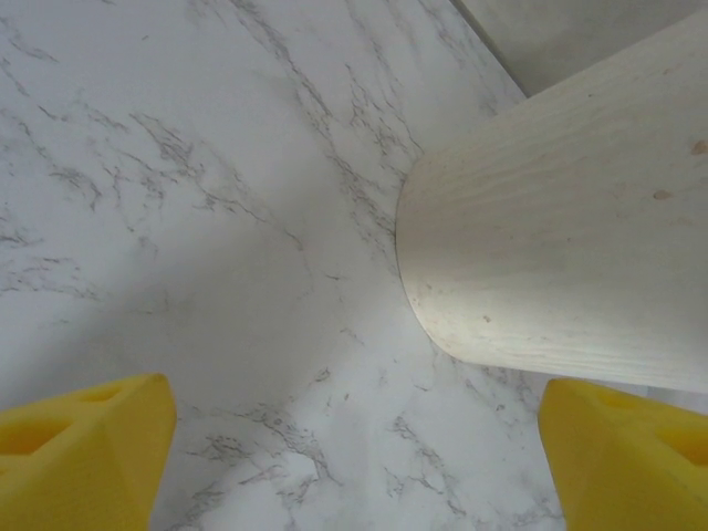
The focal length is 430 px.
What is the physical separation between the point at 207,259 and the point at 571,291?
0.220m

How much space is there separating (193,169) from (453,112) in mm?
293

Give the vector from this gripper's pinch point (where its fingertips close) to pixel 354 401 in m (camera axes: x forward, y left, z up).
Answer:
(0.226, -0.001, -0.072)

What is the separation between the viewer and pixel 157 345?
23.9 centimetres

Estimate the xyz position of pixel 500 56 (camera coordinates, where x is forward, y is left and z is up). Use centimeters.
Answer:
(55.2, -19.0, 26.5)

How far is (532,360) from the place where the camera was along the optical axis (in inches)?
12.61

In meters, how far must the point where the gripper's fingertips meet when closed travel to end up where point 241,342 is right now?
0.190

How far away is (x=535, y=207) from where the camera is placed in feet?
0.865

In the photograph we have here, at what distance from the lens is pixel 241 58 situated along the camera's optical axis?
11.68 inches

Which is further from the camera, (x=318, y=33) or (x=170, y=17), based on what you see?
(x=318, y=33)

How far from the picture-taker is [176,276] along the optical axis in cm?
25.0

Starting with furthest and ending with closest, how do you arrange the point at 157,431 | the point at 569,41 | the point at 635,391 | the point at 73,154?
the point at 635,391 → the point at 569,41 → the point at 73,154 → the point at 157,431

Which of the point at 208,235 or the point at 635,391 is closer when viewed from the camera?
the point at 208,235

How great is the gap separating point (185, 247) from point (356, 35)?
244 mm

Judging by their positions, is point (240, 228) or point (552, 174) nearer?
point (552, 174)

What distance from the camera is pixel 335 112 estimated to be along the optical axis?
0.346 meters

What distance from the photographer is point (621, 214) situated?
0.224m

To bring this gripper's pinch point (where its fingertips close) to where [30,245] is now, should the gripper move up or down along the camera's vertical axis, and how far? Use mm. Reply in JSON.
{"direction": "up", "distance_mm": 39}

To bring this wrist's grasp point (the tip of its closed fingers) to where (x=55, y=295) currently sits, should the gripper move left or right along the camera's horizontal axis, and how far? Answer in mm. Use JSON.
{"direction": "left", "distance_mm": 148}

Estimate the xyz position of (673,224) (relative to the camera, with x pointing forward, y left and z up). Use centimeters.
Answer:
(20.6, -15.4, 1.9)

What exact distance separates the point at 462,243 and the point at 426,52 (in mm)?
234

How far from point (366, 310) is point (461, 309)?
7.3 centimetres

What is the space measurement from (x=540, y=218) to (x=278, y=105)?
0.195m

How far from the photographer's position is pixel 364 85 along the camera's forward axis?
371mm

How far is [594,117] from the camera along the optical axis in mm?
244

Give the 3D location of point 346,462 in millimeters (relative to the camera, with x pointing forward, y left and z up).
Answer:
(309, 4, -143)

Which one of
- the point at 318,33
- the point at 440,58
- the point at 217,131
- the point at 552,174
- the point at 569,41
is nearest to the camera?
the point at 552,174
